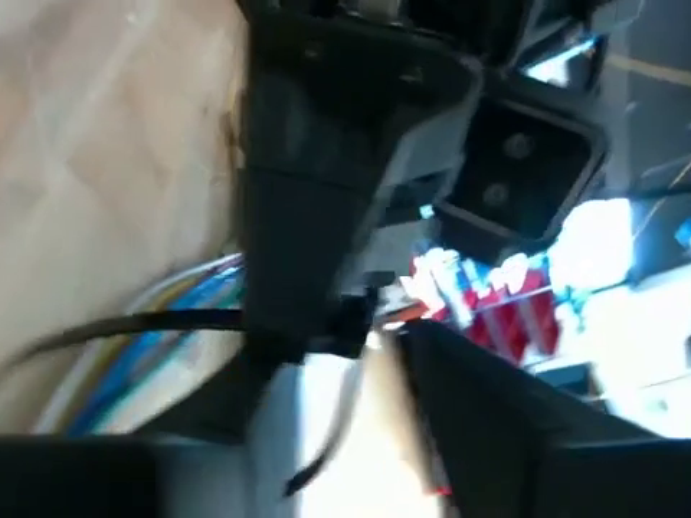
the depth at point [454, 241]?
178 mm

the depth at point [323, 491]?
260 mm

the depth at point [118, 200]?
189 mm

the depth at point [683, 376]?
4235 mm

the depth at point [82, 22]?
211 mm

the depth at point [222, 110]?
330 mm

